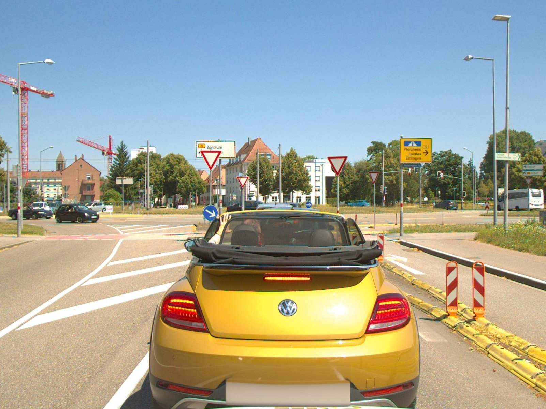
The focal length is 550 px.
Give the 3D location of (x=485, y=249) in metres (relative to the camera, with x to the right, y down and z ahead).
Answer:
(6.46, 1.31, 16.58)

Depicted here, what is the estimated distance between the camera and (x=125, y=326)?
6.90 meters

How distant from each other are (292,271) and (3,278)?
10775mm

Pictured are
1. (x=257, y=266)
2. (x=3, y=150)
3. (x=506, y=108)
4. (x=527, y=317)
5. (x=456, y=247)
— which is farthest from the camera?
(x=3, y=150)

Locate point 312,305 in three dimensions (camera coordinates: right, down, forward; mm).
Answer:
(239, 577, 3298)

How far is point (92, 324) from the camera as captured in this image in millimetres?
7051

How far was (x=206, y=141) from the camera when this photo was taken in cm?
2548

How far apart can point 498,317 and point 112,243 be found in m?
17.7

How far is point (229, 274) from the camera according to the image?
349cm

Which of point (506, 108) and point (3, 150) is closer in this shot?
point (506, 108)

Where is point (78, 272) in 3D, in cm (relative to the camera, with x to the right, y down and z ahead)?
(-450, 150, 1289)

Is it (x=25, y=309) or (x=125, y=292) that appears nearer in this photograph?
(x=25, y=309)

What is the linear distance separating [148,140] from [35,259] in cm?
5600

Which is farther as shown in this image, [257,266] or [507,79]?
[507,79]

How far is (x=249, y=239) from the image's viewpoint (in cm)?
462

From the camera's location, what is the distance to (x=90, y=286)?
10.4 meters

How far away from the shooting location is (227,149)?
83.9 feet

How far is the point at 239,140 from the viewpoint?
25.8 meters

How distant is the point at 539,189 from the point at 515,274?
67.7m

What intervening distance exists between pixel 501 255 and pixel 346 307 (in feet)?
42.5

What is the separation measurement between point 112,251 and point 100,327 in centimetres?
1185

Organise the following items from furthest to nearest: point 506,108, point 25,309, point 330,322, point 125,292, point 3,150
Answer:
point 3,150 → point 506,108 → point 125,292 → point 25,309 → point 330,322

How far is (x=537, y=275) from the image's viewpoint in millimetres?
11077
